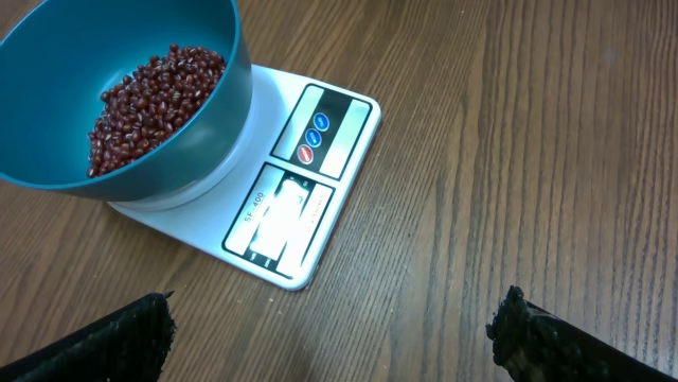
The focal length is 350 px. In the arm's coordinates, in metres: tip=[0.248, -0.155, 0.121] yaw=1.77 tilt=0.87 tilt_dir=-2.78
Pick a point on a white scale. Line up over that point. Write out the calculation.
White scale: pixel (255, 213)
Spot straight below the gripper: (376, 328)
Offset right in the picture ≈ -0.078 m
Offset up in the picture ≈ 0.072 m
Picture right, in the arm's axes = (cos(yaw), sin(yaw)) = (cos(1.77), sin(1.77)) = (-0.198, 0.980)
Picture up, in the arm's axes = (-sin(yaw), cos(yaw)) = (-0.980, -0.198)
Move = offset right · picture right + offset up · picture up = -0.078 · (-0.198, 0.980) + 0.072 · (-0.980, -0.198) = (-0.055, -0.091) m
Target = tip + move = (0.248, -0.155) + (-0.055, -0.091) = (0.193, -0.246) m
Length of the move = √((-0.055)² + (-0.091)²) = 0.106 m
Lined up before the move (within 0.02 m)? 0.106 ≥ 0.02, so no
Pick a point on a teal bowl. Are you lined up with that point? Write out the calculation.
Teal bowl: pixel (78, 44)
Spot straight below the gripper: (376, 328)
Offset right in the picture ≈ -0.206 m
Offset up in the picture ≈ 0.189 m
Picture right, in the arm's axes = (cos(yaw), sin(yaw)) = (cos(1.77), sin(1.77)) = (-0.198, 0.980)
Picture up, in the arm's axes = (-sin(yaw), cos(yaw)) = (-0.980, -0.198)
Move = offset right · picture right + offset up · picture up = -0.206 · (-0.198, 0.980) + 0.189 · (-0.980, -0.198) = (-0.144, -0.239) m
Target = tip + move = (0.248, -0.155) + (-0.144, -0.239) = (0.104, -0.394) m
Length of the move = √((-0.144)² + (-0.239)²) = 0.279 m
Lined up (within 0.02 m)? 0.279 ≥ 0.02, so no
